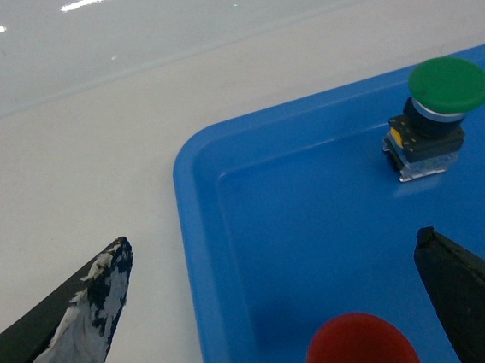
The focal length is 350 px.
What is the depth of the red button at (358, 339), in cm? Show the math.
Actual span ≈ 3.1 cm
Edges: (312, 339), (407, 339)
Span in the image = 407 − 312 = 95 px
Distance from the camera = focal length × actual span ÷ span in the image = 350 × 3.1 ÷ 95 = 11.4 cm
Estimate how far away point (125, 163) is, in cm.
27.1
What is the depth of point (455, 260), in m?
0.083
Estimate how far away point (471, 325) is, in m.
0.079
